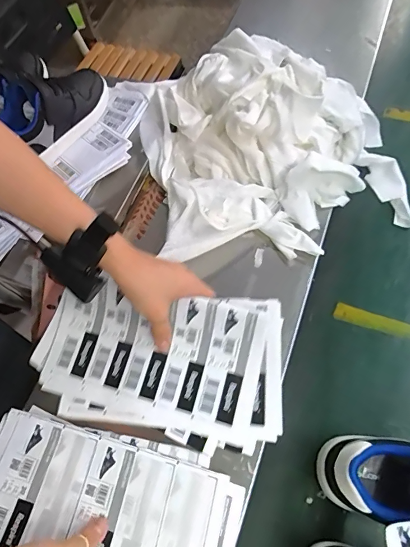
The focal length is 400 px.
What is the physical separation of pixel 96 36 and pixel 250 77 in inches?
58.79

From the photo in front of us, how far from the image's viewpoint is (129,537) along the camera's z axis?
380 mm

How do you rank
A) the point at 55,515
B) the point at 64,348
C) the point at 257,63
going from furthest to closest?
the point at 257,63, the point at 64,348, the point at 55,515

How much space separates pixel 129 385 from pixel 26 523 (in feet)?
0.539

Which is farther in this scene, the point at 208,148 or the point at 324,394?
the point at 208,148

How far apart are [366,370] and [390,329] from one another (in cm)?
5.9

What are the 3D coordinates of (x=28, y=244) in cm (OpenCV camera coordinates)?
(-49.6, -8.0, 106.9)

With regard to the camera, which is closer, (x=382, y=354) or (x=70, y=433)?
(x=70, y=433)

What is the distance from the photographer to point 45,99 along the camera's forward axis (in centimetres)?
50.5

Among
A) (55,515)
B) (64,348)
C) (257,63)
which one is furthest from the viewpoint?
(257,63)

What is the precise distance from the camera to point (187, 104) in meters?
0.590

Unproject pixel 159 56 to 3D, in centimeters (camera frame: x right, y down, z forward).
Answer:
(-12.6, -58.3, 105.8)

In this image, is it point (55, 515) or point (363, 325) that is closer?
point (55, 515)

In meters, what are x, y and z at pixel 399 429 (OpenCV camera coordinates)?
(0.204, 0.166, 0.450)

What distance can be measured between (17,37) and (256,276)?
0.906m

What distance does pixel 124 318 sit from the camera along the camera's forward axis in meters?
0.459

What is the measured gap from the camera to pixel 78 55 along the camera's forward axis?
112.3 centimetres

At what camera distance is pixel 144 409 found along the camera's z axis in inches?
16.92

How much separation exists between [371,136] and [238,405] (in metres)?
0.444

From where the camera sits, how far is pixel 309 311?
1.687ft

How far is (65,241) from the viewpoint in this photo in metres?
0.371

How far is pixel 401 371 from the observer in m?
0.475

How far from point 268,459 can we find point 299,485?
38mm
